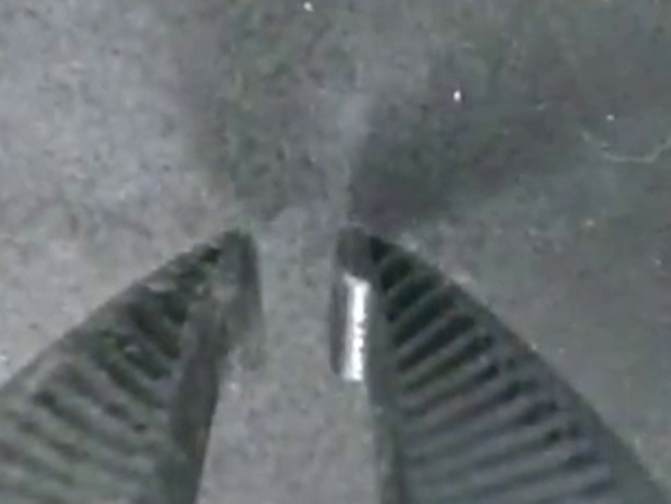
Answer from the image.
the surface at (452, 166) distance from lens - 4.7 inches
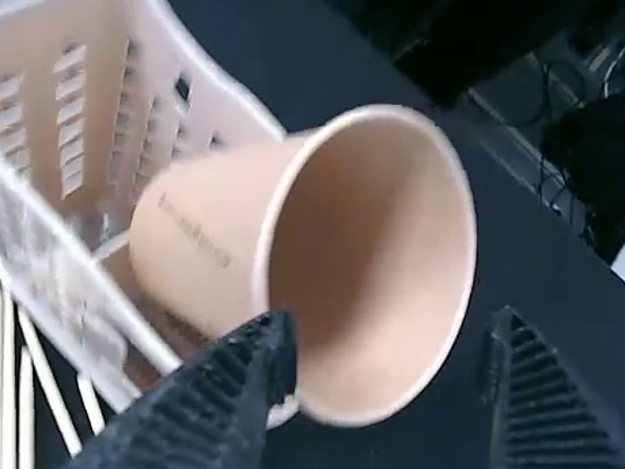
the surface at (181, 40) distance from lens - 9.0 inches
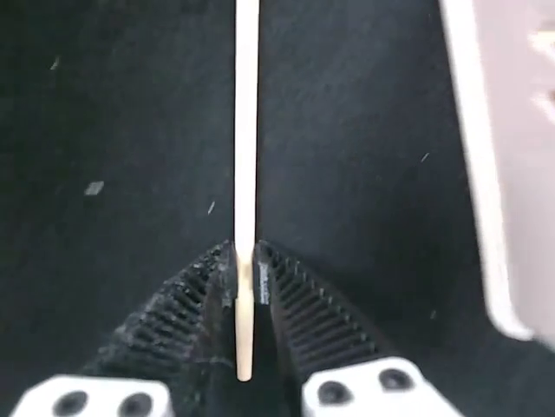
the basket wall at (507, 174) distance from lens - 4.9 inches
